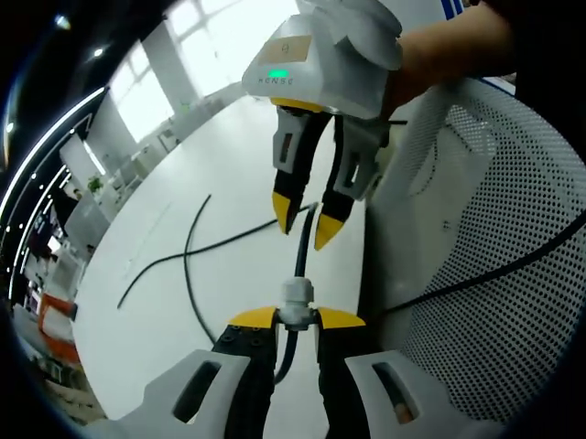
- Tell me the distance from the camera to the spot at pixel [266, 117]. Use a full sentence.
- The distance from the camera to the spot at pixel [266, 117] is 798 mm.
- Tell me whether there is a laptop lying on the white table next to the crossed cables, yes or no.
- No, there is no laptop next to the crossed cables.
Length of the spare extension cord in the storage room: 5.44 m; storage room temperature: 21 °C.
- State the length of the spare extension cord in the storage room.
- The spare extension cord is 5.44 m long.
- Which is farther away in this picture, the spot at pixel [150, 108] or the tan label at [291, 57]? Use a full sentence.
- Between the spot at pixel [150, 108] and the tan label at [291, 57], the object deeper in the scene is the spot at pixel [150, 108].
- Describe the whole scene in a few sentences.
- Two grippers with yellow-tipped fingers are working over a white table, and the nearer one holds a white fitting with a dark cable running through it. More dark cables lie on the table, and a perforated light-colored surface is on the right. Bright windows and ceiling lights are visible in the room behind.
